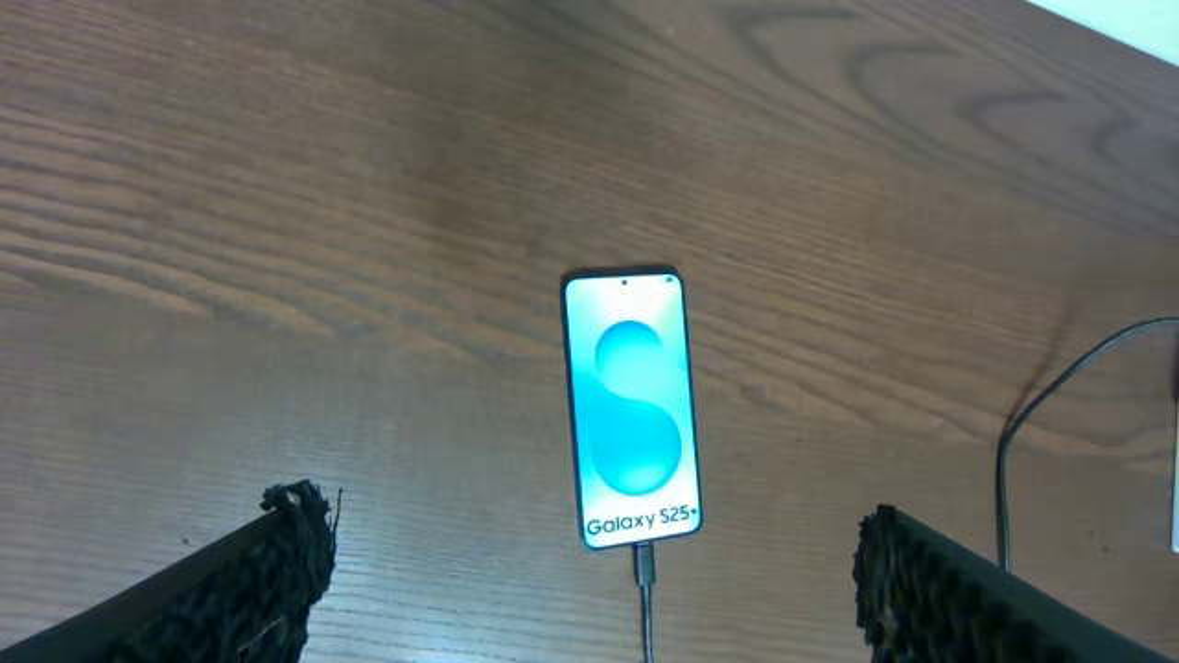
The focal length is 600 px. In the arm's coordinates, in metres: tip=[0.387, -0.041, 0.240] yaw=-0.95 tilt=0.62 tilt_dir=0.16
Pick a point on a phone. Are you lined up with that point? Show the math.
Phone: at (623, 302)
Where the gripper would land, going straight down: (457, 429)
Gap right in the image ≈ 0.094 m
Gap up in the image ≈ 0.074 m
Image right, in the arm's axes = (cos(yaw), sin(yaw)) = (cos(-0.95), sin(-0.95)) = (0.582, -0.813)
Image up, in the arm's axes = (-sin(yaw), cos(yaw)) = (0.813, 0.582)
Move = gap right * image right + gap up * image up = 0.094 * (0.582, -0.813) + 0.074 * (0.813, 0.582) = (0.115, -0.033) m
Goal = tip + move = (0.387, -0.041) + (0.115, -0.033) = (0.502, -0.074) m
Length of the move = sqrt(0.115^2 + (-0.033)^2) = 0.120 m
Lined up (within 0.02 m)? 0.120 >= 0.02, so no
